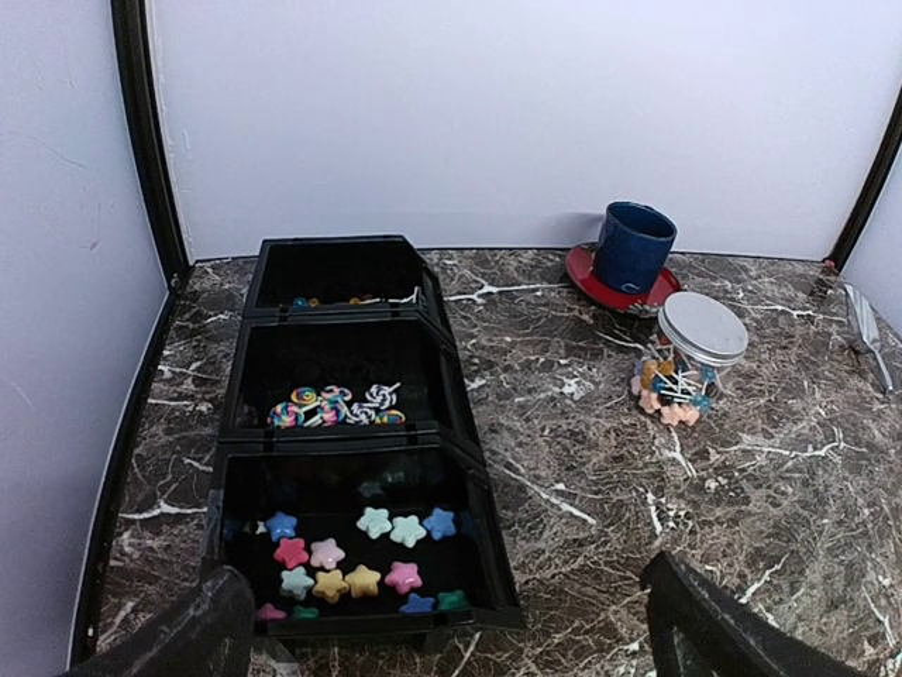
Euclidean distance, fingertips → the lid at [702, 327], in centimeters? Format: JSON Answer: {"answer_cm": 36.1}
